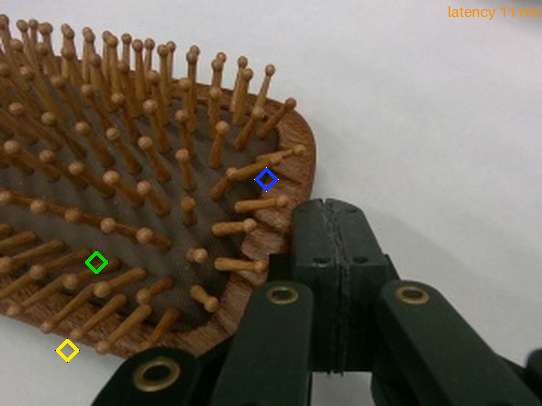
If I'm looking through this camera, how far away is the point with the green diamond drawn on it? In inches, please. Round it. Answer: 4
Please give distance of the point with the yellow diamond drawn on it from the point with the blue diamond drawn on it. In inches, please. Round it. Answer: 3
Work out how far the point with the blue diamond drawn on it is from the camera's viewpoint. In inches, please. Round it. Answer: 4
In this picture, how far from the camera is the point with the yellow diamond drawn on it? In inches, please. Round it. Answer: 4
